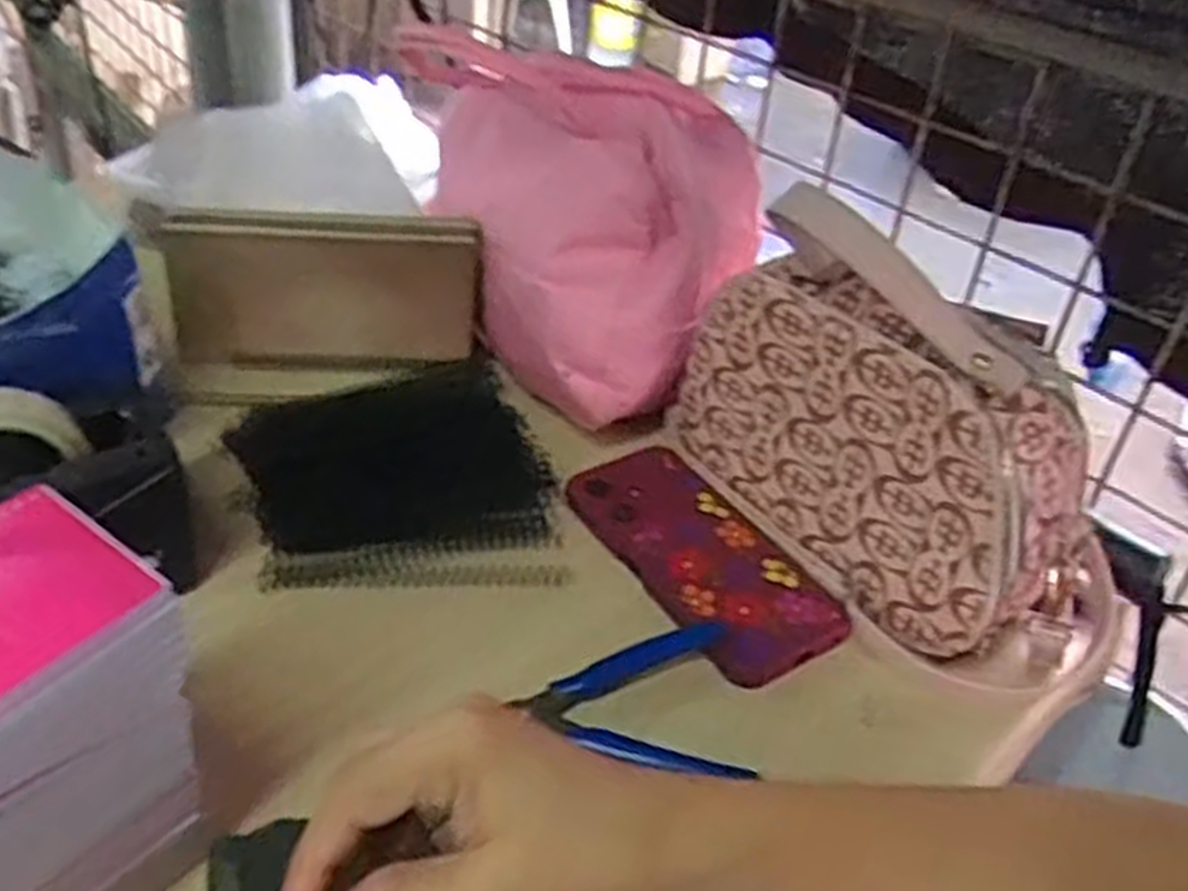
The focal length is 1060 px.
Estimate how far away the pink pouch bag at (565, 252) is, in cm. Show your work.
Edges: (581, 58), (581, 426)
Physical span across the line of sight ≈ 23.0 cm
Span in pixels = 426 - 58 = 368 px
Depth = focal length × physical span / span in pixels = 1060 × 23.0 / 368 = 66.2 cm
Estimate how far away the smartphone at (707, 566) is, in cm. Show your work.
Edges: (606, 462), (806, 662)
Physical span across the line of sight ≈ 15.7 cm
Span in pixels = √((806 - 606)² + (662 - 462)²) = 283 px
Depth = focal length × physical span / span in pixels = 1060 × 15.7 / 283 = 58.8 cm
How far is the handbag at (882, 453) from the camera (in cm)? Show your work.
Edges: (697, 323), (1072, 599)
Physical span across the line of sight ≈ 24.0 cm
Span in pixels = √((1072 - 697)² + (599 - 323)²) = 466 px
Depth = focal length × physical span / span in pixels = 1060 × 24.0 / 466 = 54.6 cm
